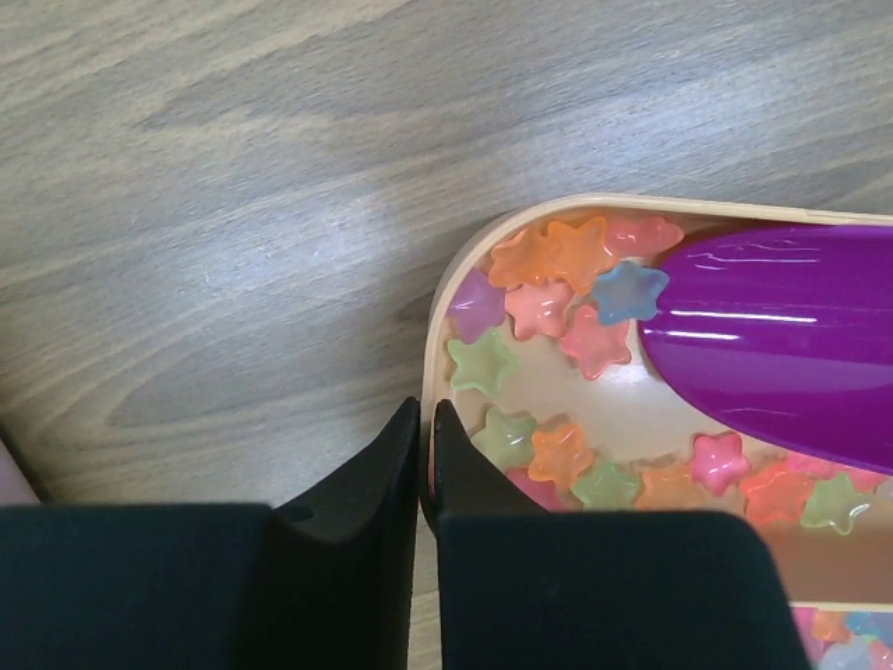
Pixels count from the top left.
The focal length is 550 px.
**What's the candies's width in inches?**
approximately 0.7 inches

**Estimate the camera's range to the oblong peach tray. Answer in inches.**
approximately 5.9 inches

